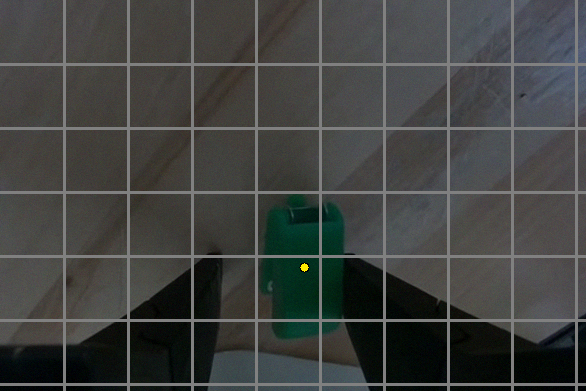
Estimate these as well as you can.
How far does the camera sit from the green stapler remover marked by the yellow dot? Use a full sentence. The depth at the green stapler remover marked by the yellow dot is 9.1 cm.
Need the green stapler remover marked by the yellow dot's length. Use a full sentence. The longest measurement of the green stapler remover marked by the yellow dot is around 3.8 cm.
